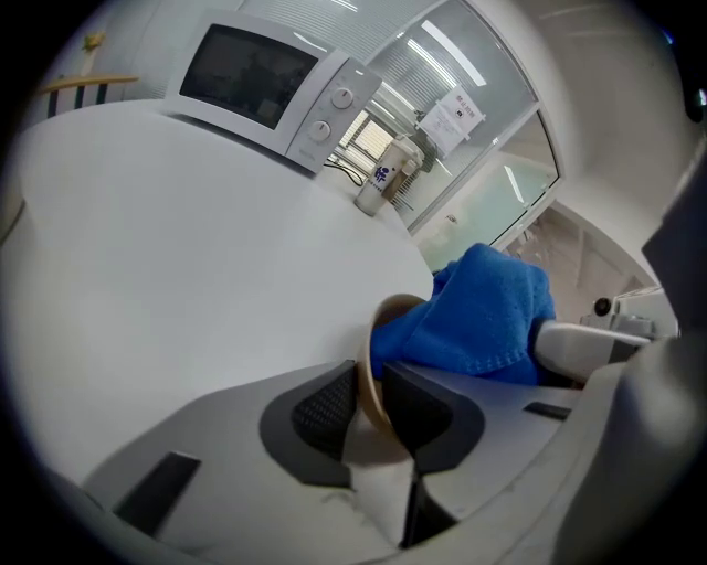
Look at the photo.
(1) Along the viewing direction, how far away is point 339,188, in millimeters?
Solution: Close to 407 mm.
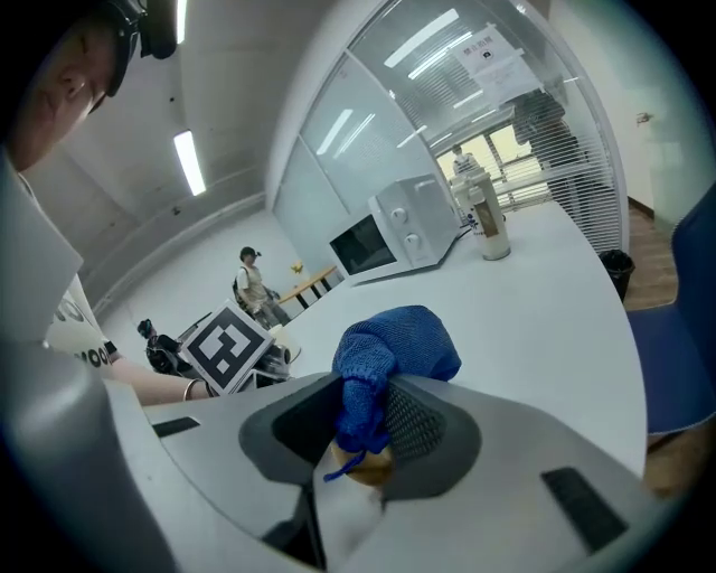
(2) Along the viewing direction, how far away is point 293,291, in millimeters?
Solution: Close to 2115 mm.
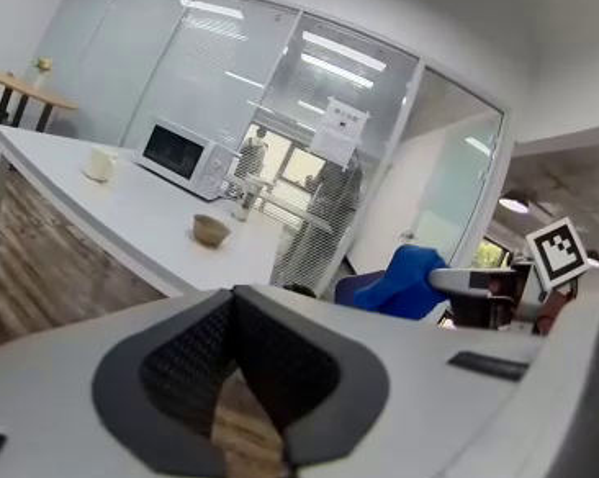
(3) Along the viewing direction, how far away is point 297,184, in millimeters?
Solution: Close to 1875 mm.
